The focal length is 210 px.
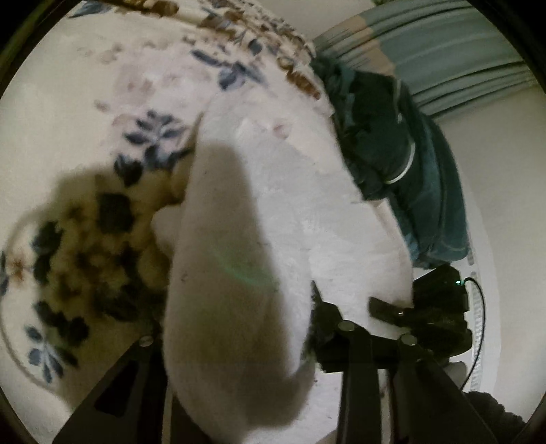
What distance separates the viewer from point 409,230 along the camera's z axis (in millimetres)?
459

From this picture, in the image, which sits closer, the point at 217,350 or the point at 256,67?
the point at 217,350

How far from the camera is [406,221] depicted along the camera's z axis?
435 mm

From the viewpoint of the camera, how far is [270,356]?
0.084 m

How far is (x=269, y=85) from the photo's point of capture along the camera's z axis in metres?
0.244

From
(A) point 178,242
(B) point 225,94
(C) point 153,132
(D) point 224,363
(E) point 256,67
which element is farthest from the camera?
(E) point 256,67

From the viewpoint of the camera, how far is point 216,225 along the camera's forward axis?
103mm

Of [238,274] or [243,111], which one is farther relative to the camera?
[243,111]

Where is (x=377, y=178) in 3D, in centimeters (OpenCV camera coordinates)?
(19.4, -10.2, 35.8)

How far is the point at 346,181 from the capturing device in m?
0.333

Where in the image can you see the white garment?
(259,219)

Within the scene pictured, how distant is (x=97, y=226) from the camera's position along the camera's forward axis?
0.083 m

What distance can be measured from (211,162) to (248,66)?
0.687 feet

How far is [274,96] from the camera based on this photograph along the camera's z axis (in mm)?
244

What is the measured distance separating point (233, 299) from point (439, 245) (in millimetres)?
743

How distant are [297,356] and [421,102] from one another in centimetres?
150.5

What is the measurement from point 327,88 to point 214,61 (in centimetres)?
36.2

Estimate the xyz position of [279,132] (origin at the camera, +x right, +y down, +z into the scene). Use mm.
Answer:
(4, -117, 226)
